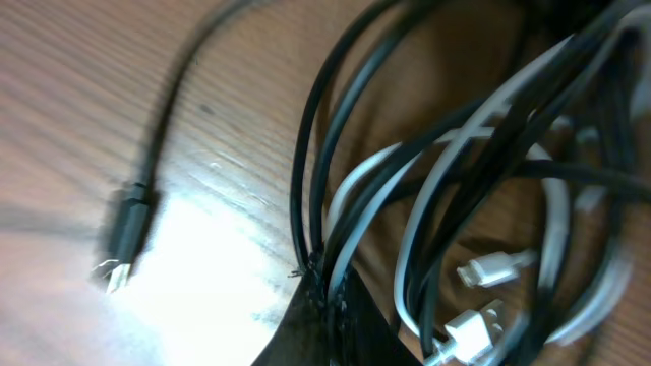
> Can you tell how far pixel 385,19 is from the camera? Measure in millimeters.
132 millimetres.
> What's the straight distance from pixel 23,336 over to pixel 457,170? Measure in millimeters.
196 millimetres.
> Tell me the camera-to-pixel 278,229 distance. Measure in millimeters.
140 millimetres.
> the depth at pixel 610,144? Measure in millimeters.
130 millimetres.
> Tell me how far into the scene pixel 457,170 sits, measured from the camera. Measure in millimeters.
126 millimetres.
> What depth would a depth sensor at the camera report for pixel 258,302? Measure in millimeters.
144 millimetres.
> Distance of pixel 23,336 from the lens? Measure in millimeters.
143 millimetres.
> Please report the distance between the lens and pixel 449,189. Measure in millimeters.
130 millimetres.
